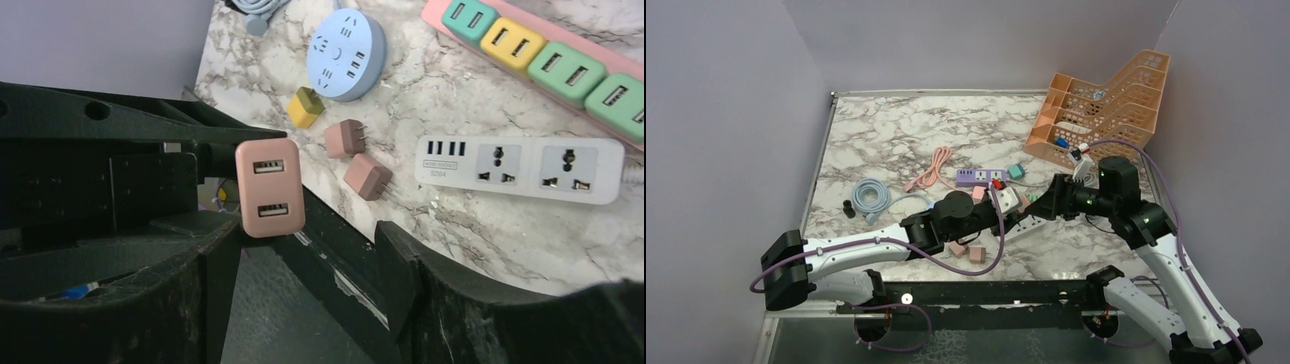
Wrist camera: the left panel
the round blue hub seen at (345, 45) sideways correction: right: 36 millimeters
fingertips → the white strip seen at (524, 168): 209 millimeters
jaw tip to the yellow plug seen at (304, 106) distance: 327 millimeters
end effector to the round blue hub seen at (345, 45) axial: 300 millimeters
